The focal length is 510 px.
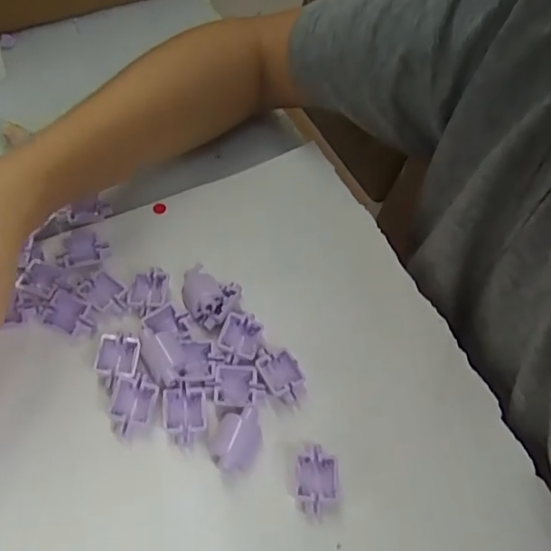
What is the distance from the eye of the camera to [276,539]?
25.0 cm

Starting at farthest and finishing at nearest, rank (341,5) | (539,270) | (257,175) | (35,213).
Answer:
1. (257,175)
2. (341,5)
3. (539,270)
4. (35,213)

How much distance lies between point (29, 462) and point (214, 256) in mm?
141

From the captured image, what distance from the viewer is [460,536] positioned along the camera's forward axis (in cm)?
24.2

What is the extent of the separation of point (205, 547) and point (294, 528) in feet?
0.143

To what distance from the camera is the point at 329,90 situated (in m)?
0.286

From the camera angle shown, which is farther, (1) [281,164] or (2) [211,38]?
(1) [281,164]

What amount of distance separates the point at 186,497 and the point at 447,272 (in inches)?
6.91

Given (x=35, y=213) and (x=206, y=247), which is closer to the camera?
(x=35, y=213)

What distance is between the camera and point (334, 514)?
0.230 metres

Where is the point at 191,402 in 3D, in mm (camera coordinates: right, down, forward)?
(-40, 61, 245)

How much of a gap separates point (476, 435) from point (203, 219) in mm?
186

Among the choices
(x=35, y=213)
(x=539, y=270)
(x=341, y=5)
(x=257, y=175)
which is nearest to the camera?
(x=35, y=213)

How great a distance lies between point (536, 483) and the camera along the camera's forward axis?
24.5cm

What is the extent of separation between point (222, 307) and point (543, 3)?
0.617 feet

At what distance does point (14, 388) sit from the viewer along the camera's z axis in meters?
0.241

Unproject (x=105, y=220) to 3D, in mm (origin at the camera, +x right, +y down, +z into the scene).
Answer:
(-99, -32, 290)

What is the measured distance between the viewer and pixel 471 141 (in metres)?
0.252

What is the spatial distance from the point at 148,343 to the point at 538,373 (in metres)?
0.179

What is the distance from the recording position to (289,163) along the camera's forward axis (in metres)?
0.323

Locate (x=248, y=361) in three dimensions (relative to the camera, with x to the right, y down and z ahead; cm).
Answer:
(-1.4, 4.3, 25.6)

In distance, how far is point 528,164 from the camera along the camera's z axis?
232 millimetres

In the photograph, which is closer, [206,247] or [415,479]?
[415,479]
